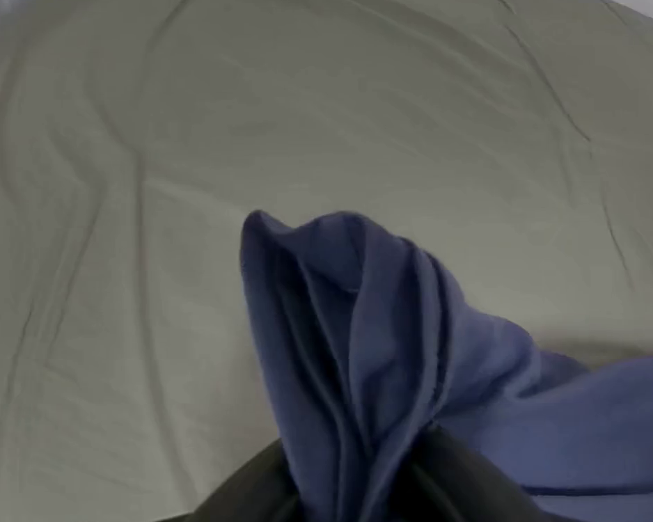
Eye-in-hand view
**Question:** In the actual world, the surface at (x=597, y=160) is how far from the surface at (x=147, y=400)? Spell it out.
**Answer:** Thirty-nine centimetres.

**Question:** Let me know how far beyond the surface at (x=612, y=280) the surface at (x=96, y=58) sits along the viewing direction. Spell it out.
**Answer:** Thirteen centimetres.

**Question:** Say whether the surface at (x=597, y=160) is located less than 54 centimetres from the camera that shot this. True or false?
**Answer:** True.

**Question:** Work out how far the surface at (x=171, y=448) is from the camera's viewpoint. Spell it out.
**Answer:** Eighteen centimetres.

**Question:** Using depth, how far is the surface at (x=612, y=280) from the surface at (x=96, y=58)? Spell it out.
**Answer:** Fifty-four centimetres.

